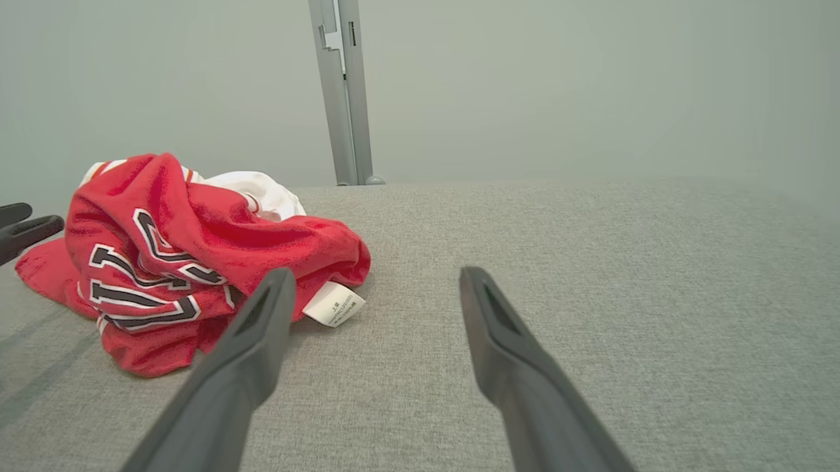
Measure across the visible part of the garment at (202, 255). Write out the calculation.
Physical size ≈ 17.1 cm
Edge pixels: (117, 364), (265, 176)
Size in the image = √((265 − 117)² + (364 − 176)²) = 239 px
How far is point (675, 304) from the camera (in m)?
0.255
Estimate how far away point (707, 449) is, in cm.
18.0
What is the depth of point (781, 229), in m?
0.320
